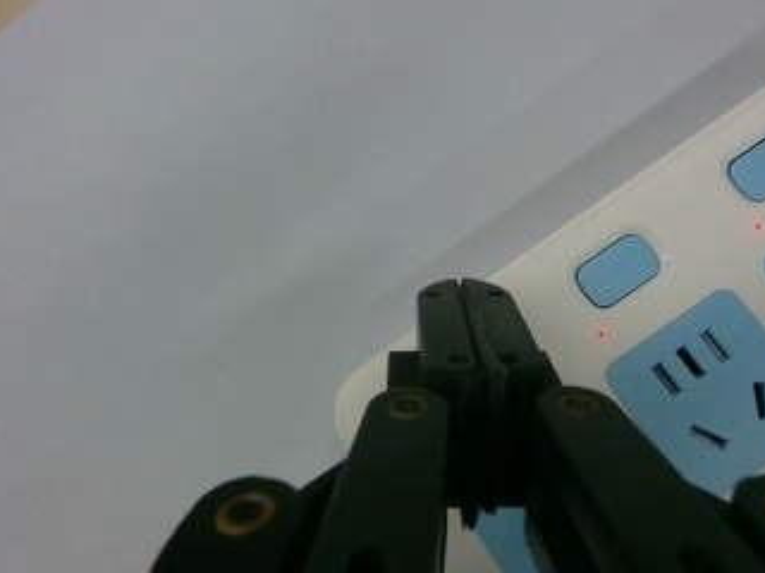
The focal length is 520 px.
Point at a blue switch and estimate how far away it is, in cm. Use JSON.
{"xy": [617, 270], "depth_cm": 11.8}
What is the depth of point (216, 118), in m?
0.172
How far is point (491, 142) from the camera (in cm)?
15.8
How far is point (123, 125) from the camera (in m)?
0.176
